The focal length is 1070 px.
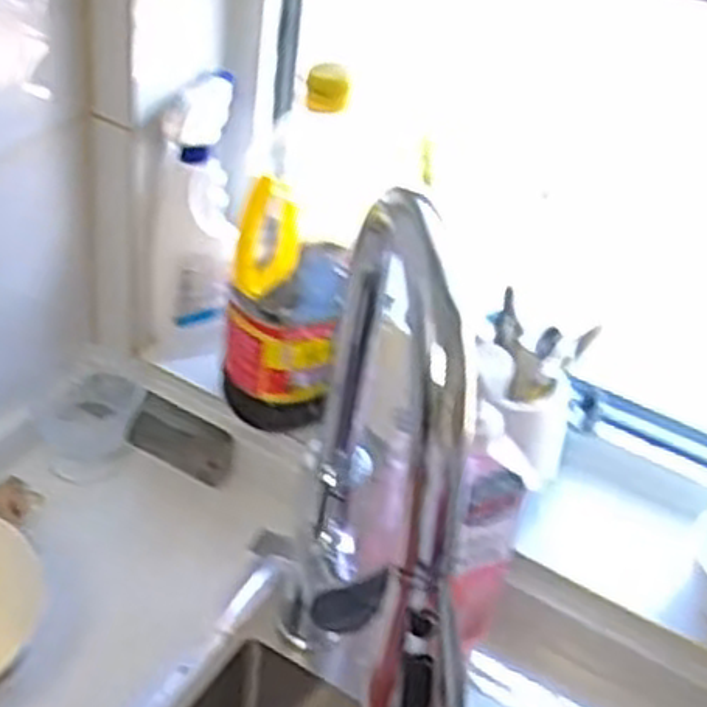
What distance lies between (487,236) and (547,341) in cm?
9.7

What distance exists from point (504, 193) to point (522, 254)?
0.054 meters

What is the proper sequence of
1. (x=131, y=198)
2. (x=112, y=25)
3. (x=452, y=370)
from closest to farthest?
(x=452, y=370) → (x=112, y=25) → (x=131, y=198)

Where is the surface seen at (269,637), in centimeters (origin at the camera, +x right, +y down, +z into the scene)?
(-6.6, 22.4, 84.7)

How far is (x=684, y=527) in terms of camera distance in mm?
830

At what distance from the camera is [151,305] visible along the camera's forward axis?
940 millimetres

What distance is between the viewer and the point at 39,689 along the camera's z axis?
2.542 feet

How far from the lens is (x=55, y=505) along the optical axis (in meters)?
0.897

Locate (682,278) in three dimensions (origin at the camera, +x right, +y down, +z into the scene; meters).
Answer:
(0.247, -0.056, 0.825)

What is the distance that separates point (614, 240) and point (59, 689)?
1.767 ft

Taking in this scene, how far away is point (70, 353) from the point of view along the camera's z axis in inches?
38.09

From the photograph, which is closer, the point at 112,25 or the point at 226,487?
the point at 112,25

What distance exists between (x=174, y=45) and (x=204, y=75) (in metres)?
0.047

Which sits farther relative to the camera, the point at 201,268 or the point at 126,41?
the point at 201,268

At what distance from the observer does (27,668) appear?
0.778 meters

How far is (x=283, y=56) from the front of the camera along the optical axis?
90.5cm

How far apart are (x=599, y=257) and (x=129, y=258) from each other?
0.390 m

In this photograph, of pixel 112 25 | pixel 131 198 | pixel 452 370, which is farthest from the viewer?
pixel 131 198

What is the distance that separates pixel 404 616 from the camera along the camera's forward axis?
1.631ft

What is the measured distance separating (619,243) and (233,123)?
0.335m

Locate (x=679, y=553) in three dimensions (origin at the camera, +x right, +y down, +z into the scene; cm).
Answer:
(24.5, 15.1, 83.1)

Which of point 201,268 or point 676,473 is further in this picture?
point 201,268

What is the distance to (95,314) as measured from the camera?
951 millimetres
